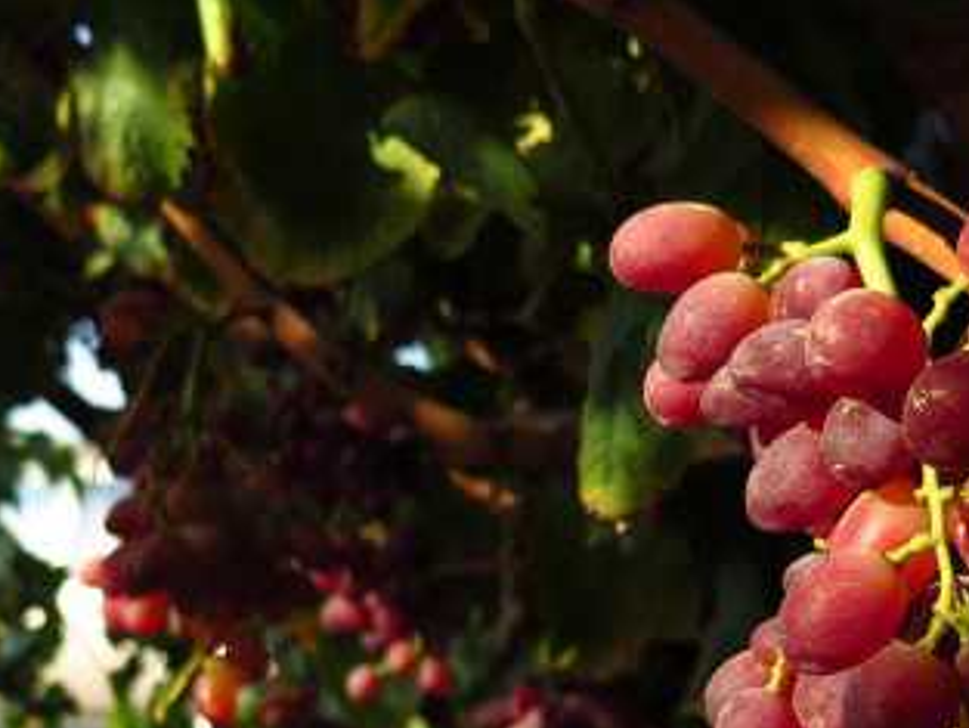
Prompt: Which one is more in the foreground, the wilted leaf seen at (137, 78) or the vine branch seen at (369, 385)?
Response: wilted leaf

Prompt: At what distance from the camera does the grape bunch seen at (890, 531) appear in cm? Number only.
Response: 52.9

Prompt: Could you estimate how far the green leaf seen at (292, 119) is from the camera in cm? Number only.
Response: 78.7

